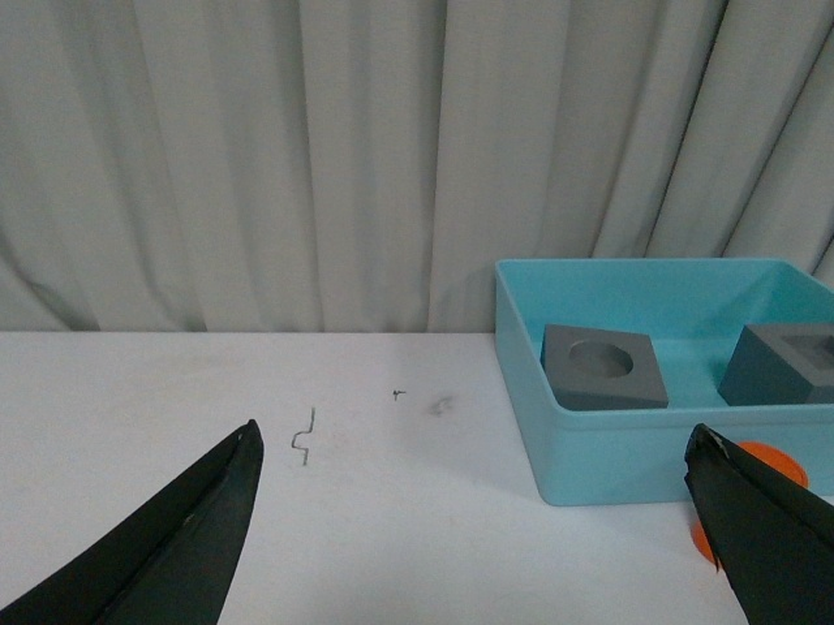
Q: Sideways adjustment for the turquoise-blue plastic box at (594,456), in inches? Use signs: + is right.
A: 4.6
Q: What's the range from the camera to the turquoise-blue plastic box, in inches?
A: 14.3
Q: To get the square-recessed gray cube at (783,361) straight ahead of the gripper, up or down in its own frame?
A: down
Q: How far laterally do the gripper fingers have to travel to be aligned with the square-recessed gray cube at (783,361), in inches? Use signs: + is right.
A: 11.6
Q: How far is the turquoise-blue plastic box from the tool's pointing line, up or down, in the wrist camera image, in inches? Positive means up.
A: -7.6
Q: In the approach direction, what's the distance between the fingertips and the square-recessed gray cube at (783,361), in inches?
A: 10.8
